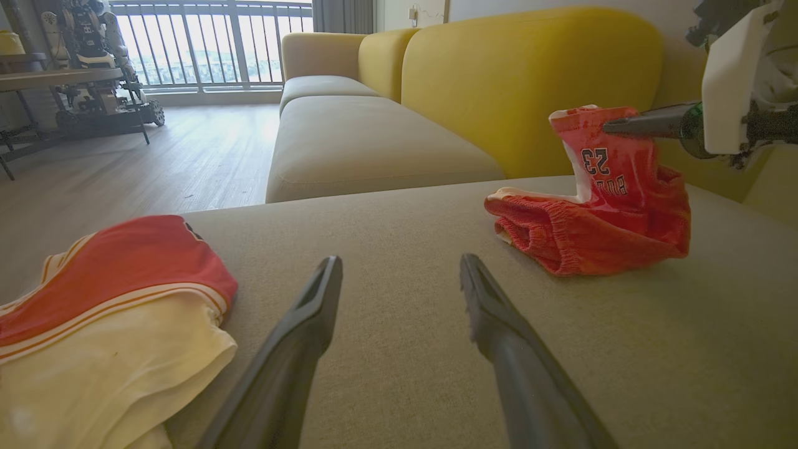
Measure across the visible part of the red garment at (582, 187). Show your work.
Physical size ≈ 16.7 cm
Edges: (566, 111), (602, 274)
Size in the image = √((602 − 566)² + (274 − 111)²) = 167 px
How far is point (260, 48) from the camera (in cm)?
337.8
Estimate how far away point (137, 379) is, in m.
0.17
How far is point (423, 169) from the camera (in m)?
0.70
